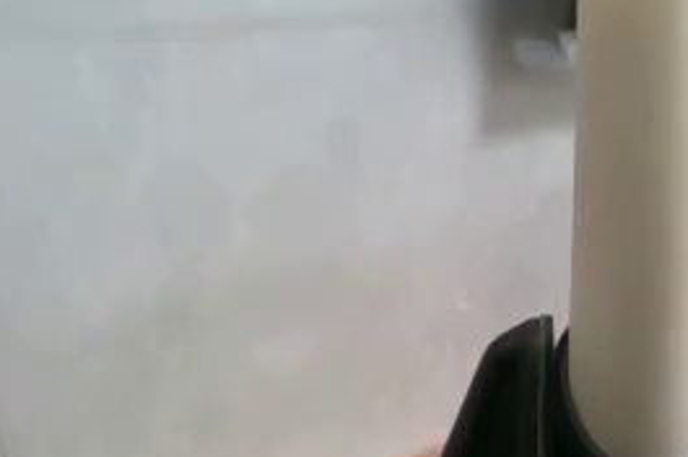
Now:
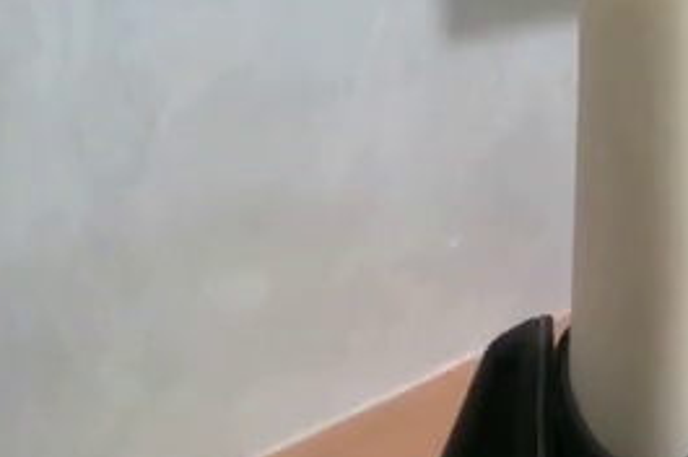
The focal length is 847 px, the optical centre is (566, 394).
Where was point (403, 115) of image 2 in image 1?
[437, 201]
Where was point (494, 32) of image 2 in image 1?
[521, 130]
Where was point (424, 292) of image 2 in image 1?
[443, 358]
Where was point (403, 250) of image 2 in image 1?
[428, 320]
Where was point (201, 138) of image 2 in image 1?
[262, 219]
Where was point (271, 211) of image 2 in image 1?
[316, 284]
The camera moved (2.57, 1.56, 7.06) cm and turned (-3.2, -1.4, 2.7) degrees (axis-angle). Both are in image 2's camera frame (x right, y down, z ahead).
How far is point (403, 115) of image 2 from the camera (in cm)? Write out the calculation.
Match in image 1: (437, 201)
Lens distortion: small
With the camera's turn undone = (437, 201) rotated by (3.2, 1.4, -2.7) degrees = (446, 157)
Shift in x = 446 - 403 = 43 px
Pixels from centre = 446 - 566 = -120 px
Depth = (focal length × move right - pixels from centre × move ahead) / shift = (847 × 2.57 - (-120) × 7.06) / 43 = (2176.79 - (-847.2)) / 43 = 3023.99 / 43 = 70.3 cm
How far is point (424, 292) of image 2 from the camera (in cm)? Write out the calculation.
Match in image 1: (443, 358)
Lens distortion: small
With the camera's turn undone = (443, 358) rotated by (3.2, 1.4, -2.7) degrees = (461, 316)
Shift in x = 461 - 424 = 37 px
Pixels from centre = 461 - 566 = -105 px
Depth = (focal length × move right - pixels from centre × move ahead) / shift = (847 × 2.57 - (-105) × 7.06) / 37 = (2176.79 - (-741.3)) / 37 = 2918.09 / 37 = 78.9 cm
